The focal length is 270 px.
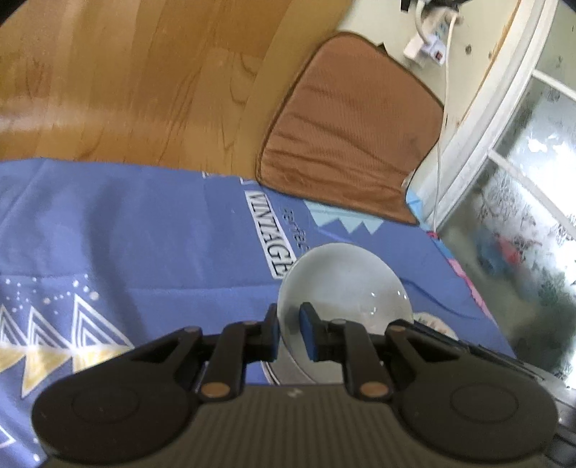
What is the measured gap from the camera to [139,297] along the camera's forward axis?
0.190 m

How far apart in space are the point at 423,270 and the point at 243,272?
290mm

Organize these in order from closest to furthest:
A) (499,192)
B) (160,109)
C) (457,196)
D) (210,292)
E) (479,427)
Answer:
(479,427)
(210,292)
(160,109)
(499,192)
(457,196)

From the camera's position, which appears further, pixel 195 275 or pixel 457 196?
pixel 457 196

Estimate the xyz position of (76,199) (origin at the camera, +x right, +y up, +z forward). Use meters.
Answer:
(-0.248, 0.054, 0.227)

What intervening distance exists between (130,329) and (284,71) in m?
0.407

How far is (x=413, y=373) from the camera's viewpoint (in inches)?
2.47

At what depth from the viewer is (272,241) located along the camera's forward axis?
1.016 feet

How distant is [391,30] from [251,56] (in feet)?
0.850

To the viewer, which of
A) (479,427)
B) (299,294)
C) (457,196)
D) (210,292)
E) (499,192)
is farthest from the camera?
(457,196)

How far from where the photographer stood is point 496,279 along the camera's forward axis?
509 mm

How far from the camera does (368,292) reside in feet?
0.582

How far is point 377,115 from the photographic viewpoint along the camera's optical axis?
0.443m

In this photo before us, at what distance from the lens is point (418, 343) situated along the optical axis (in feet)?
0.280

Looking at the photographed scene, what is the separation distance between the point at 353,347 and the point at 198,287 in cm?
17.5

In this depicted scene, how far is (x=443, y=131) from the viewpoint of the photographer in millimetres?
529

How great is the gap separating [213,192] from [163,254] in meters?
0.136

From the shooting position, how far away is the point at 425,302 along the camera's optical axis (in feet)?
1.077

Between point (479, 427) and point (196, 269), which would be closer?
point (479, 427)

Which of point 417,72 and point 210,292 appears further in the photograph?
point 417,72

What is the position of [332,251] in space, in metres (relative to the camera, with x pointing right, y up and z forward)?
(0.024, -0.002, 0.170)

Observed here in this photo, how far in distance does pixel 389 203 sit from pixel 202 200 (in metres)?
0.403

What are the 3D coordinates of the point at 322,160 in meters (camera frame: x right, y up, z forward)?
(0.052, 0.162, 0.479)
